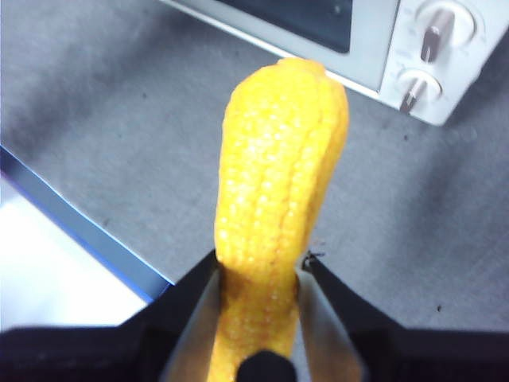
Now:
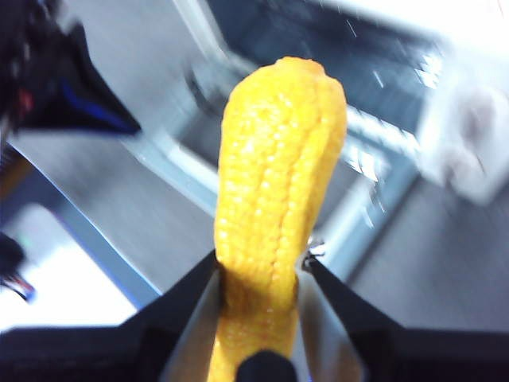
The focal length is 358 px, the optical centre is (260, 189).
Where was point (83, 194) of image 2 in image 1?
[26, 147]
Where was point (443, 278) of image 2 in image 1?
[403, 205]
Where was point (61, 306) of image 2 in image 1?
[17, 265]
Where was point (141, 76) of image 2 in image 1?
[78, 11]
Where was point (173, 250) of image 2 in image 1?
[131, 199]
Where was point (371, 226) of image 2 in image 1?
hidden
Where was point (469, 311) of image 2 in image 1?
[428, 235]
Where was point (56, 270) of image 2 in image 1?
[7, 229]
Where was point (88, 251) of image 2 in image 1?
[39, 207]
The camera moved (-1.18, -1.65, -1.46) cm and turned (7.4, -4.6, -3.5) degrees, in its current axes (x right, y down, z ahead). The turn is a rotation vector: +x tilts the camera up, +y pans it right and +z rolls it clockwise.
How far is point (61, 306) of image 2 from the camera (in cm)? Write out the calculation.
Same point in image 1: (17, 265)
Lens distortion: small
Corrected for the turn = (17, 265) rotated by (-7.4, 4.6, 3.5) degrees = (44, 296)
Parallax in x = 44 - 61 = -17 px
Pixels from centre = 44 - 260 = -216 px
Depth = (focal length × move right - pixels from centre × move ahead) / parallax = (358 × (-1.18) - (-216) × (-1.46)) / (-17) = (-422.44 - 315.36) / (-17) = -737.8 / (-17) = 43.4 cm
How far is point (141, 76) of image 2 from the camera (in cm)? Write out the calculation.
Same point in image 1: (78, 11)
Lens distortion: small
Corrected for the turn = (78, 11) rotated by (-7.4, 4.6, 3.5) degrees = (130, 62)
Parallax in y = 62 - 76 = -14 px
Pixels from centre = 62 - 189 = -127 px
Depth = (focal length × move down - pixels from centre × move ahead) / parallax = (358 × (-1.65) - (-127) × (-1.46)) / (-14) = (-590.7 - 185.42) / (-14) = -776.12 / (-14) = 55.4 cm
